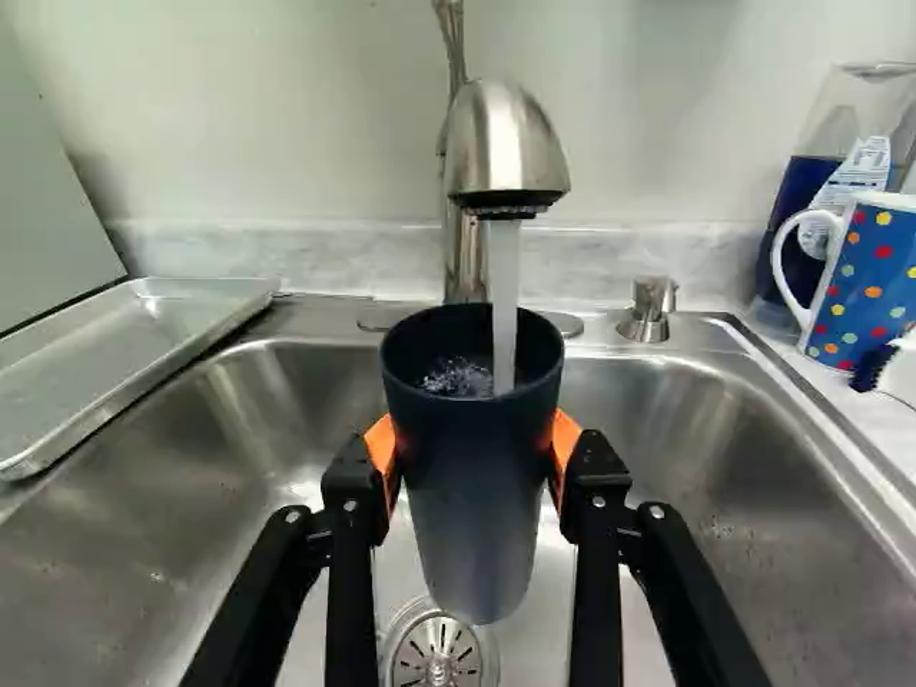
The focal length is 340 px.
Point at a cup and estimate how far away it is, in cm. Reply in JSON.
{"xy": [863, 307], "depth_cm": 27.8}
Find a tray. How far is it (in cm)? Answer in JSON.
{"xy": [78, 365], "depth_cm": 40.9}
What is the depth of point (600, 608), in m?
0.091
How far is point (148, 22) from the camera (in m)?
0.356
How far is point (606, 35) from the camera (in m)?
0.326
